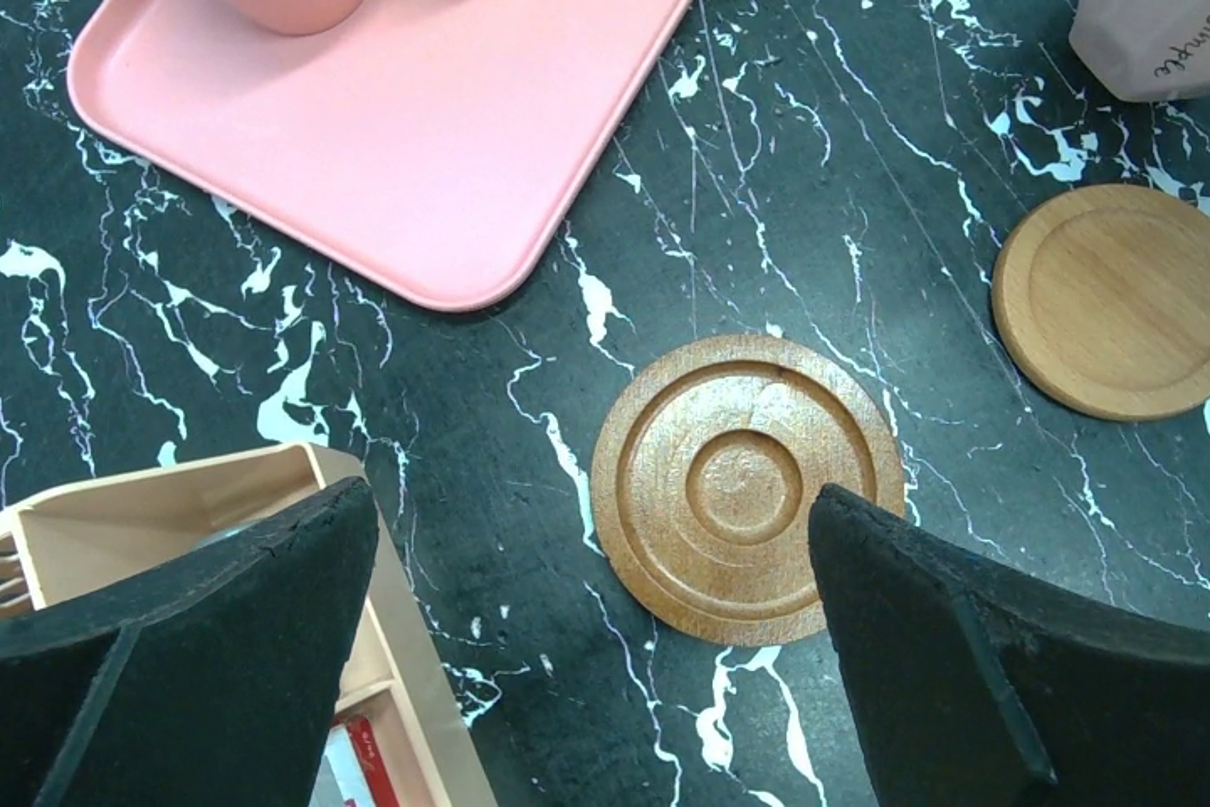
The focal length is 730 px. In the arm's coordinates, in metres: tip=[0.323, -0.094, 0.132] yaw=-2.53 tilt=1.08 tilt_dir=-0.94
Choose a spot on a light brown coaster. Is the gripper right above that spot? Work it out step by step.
Light brown coaster: at (1121, 290)
Where the gripper would land: (609, 523)
Error right in the picture ≈ 0.188 m
Error up in the picture ≈ 0.082 m
Picture right, in the arm's axes = (cos(yaw), sin(yaw)) = (cos(-2.53), sin(-2.53)) = (-0.819, -0.574)
Picture up, in the arm's axes = (-sin(yaw), cos(yaw)) = (0.574, -0.819)
Move = error right × picture right + error up × picture up = 0.188 × (-0.819, -0.574) + 0.082 × (0.574, -0.819) = (-0.107, -0.175) m
Target = tip + move = (0.323, -0.094) + (-0.107, -0.175) = (0.216, -0.269) m
Distance to move = √((-0.107)² + (-0.175)²) = 0.205 m
Lined up (within 0.02 m)? 0.205 ≥ 0.02, so no
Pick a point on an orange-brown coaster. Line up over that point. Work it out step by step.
Orange-brown coaster: at (741, 424)
Where the gripper would land: (609, 523)
Error right in the picture ≈ 0.047 m
Error up in the picture ≈ 0.034 m
Picture right, in the arm's axes = (cos(yaw), sin(yaw)) = (cos(-2.53), sin(-2.53)) = (-0.819, -0.574)
Picture up, in the arm's axes = (-sin(yaw), cos(yaw)) = (0.574, -0.819)
Move = error right × picture right + error up × picture up = 0.047 × (-0.819, -0.574) + 0.034 × (0.574, -0.819) = (-0.019, -0.055) m
Target = tip + move = (0.323, -0.094) + (-0.019, -0.055) = (0.304, -0.149) m
Distance to move = √((-0.019)² + (-0.055)²) = 0.058 m
Already lined up (within 0.02 m)? 0.058 ≥ 0.02, so no
